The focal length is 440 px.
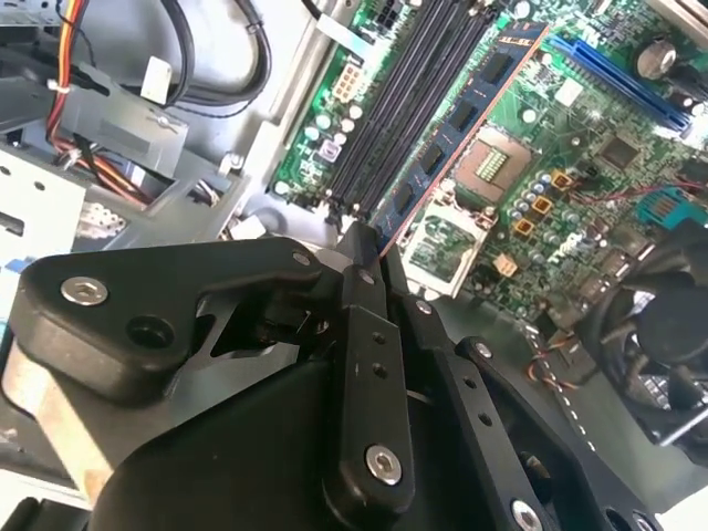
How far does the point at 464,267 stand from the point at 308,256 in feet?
0.667

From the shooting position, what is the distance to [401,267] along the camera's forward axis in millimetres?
141

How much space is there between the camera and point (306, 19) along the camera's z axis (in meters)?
0.253

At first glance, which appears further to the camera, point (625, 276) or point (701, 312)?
point (625, 276)

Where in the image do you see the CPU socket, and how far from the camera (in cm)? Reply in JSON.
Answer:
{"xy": [486, 166], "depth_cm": 28.0}

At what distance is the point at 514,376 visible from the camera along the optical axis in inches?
4.29

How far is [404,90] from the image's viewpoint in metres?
0.253

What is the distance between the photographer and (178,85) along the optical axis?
24.5cm

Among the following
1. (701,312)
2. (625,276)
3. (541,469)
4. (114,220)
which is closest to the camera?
(541,469)

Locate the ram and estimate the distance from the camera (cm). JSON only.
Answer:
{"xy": [465, 122], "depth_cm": 13.6}

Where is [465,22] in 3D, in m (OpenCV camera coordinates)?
(0.061, -0.131, 0.235)

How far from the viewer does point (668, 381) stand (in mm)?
214

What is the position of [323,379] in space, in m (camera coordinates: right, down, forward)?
(-0.006, 0.022, 0.083)

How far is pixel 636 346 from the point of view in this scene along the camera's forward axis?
0.238 meters

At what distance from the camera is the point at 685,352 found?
213mm

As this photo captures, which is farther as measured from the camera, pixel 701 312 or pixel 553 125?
pixel 553 125

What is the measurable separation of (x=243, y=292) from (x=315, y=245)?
222 mm

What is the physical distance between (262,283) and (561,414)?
0.801ft

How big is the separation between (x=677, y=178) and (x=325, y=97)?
9.14 inches

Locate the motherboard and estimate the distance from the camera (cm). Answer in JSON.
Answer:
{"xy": [585, 145], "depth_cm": 27.3}
